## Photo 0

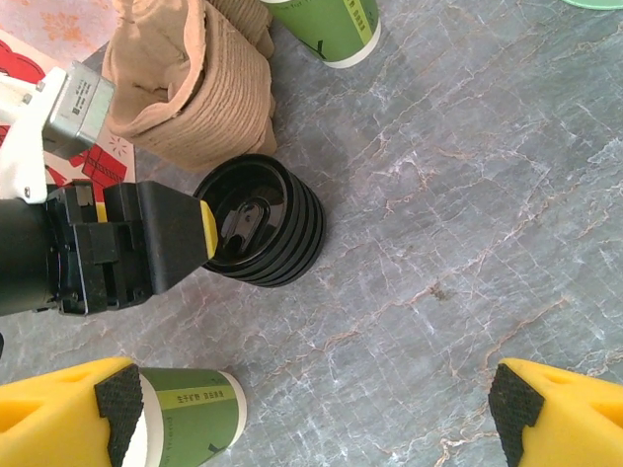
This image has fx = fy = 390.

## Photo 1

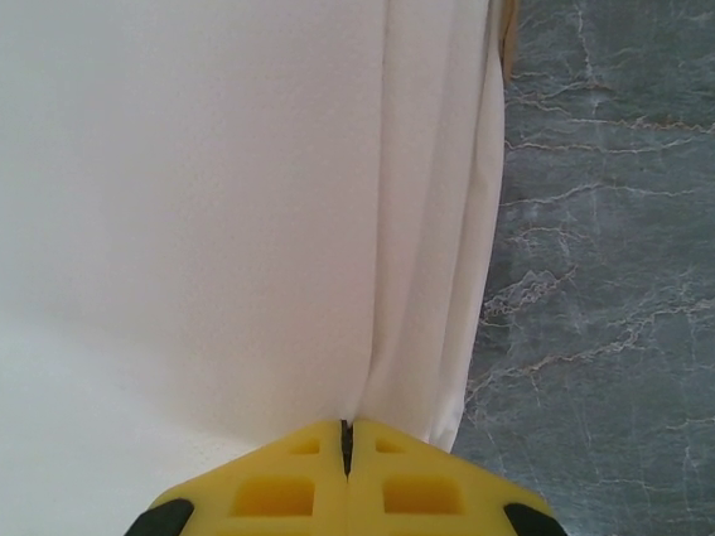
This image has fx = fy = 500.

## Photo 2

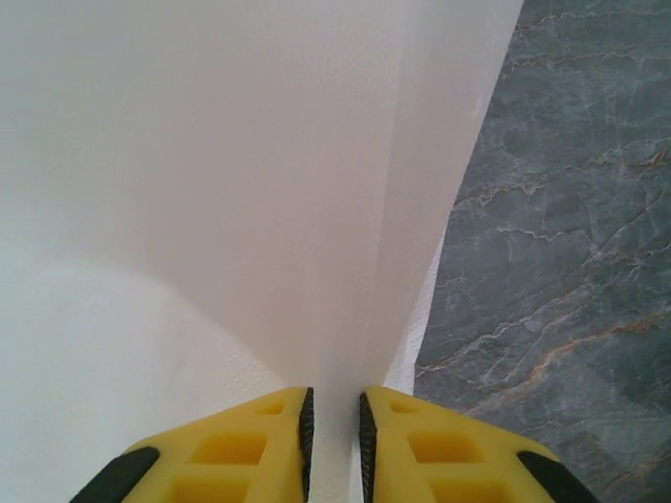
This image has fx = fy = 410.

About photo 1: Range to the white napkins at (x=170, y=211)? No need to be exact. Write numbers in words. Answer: one hundred forty-five millimetres
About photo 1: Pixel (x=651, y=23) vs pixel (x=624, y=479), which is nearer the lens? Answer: pixel (x=651, y=23)
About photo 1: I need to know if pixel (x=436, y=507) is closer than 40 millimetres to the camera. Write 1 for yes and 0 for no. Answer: 0
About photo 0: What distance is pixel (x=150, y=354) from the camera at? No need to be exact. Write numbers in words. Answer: three hundred seventy-one millimetres
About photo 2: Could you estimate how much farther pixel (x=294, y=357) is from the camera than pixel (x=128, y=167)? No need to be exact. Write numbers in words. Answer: twenty-six millimetres
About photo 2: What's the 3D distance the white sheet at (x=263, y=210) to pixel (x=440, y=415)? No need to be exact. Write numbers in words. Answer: one hundred seven millimetres
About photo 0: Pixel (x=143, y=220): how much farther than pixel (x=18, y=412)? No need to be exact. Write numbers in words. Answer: one hundred twenty-six millimetres
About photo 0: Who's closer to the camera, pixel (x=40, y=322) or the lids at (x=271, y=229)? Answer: the lids at (x=271, y=229)
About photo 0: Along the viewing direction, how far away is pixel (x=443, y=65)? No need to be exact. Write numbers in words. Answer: two hundred ninety-four millimetres
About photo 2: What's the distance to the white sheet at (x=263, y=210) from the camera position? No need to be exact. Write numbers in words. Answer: one hundred fifty-nine millimetres
